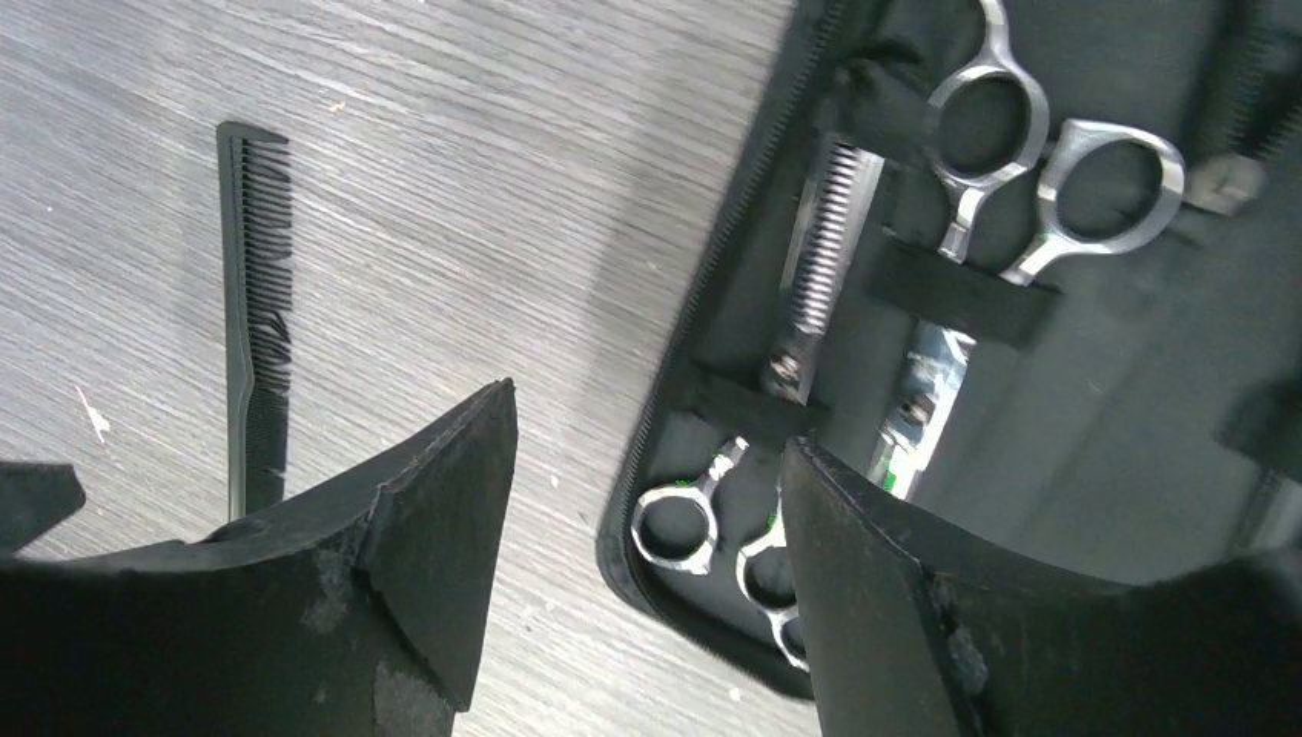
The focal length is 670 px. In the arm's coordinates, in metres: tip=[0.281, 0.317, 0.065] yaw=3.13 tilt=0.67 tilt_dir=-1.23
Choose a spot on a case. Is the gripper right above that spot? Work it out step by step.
Case: pixel (1118, 452)
Where the gripper would land: (685, 391)
Offset right in the picture: about 0.114 m
Offset up in the picture: about -0.009 m
Picture right, in the arm's axes = (cos(yaw), sin(yaw)) = (cos(3.13), sin(3.13)) = (-1.000, 0.012)
Picture up, in the arm's axes = (-sin(yaw), cos(yaw)) = (-0.012, -1.000)
Move = offset right * picture right + offset up * picture up = 0.114 * (-1.000, 0.012) + (-0.009) * (-0.012, -1.000) = (-0.114, 0.010) m
Goal = tip + move = (0.281, 0.317) + (-0.114, 0.010) = (0.167, 0.327) m
Length of the move = sqrt((-0.114)^2 + 0.010^2) = 0.114 m
Lined up (within 0.02 m)? 0.114 >= 0.02, so no
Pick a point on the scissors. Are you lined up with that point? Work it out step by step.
Scissors: pixel (941, 346)
Where the gripper would land: (685, 391)
Offset right in the picture: about 0.068 m
Offset up in the picture: about 0.017 m
Picture right, in the arm's axes = (cos(yaw), sin(yaw)) = (cos(3.13), sin(3.13)) = (-1.000, 0.012)
Picture up, in the arm's axes = (-sin(yaw), cos(yaw)) = (-0.012, -1.000)
Move = offset right * picture right + offset up * picture up = 0.068 * (-1.000, 0.012) + 0.017 * (-0.012, -1.000) = (-0.068, -0.016) m
Goal = tip + move = (0.281, 0.317) + (-0.068, -0.016) = (0.213, 0.301) m
Length of the move = sqrt((-0.068)^2 + (-0.016)^2) = 0.070 m
Lined up (within 0.02 m)? 0.070 >= 0.02, so no
